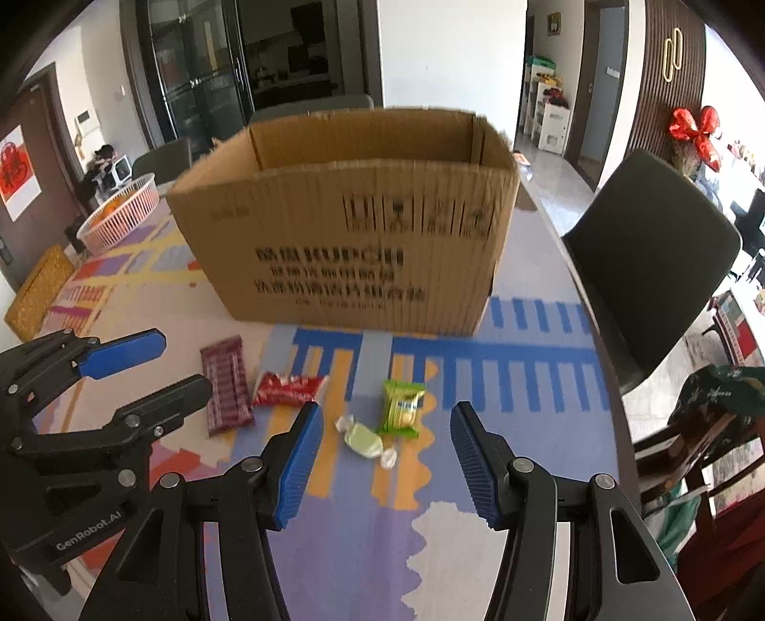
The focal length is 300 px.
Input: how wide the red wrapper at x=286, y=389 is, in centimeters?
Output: 2.2
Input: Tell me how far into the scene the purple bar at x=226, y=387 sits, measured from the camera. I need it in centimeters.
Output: 21.8
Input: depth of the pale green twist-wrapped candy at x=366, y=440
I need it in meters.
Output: 0.189
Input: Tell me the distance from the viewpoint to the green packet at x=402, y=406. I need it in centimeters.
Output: 19.9
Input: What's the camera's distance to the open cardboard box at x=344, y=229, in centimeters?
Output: 16.6
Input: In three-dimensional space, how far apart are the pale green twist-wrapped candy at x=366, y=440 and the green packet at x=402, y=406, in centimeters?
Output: 3.4
